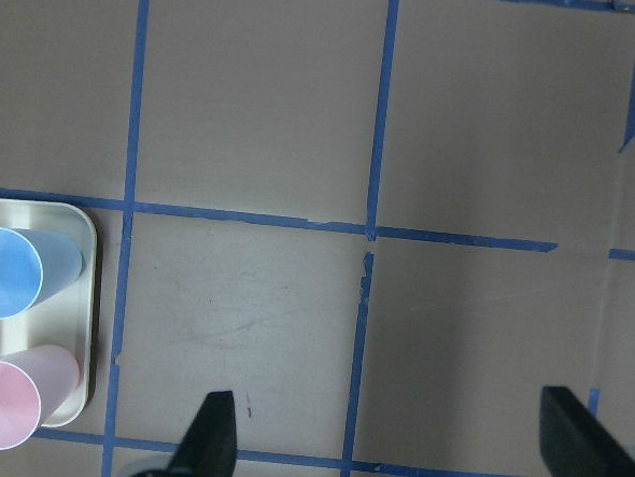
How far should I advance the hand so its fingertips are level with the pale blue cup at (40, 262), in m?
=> 0.248 meters
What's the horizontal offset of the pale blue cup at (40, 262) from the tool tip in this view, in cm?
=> 26.6 centimeters to the left
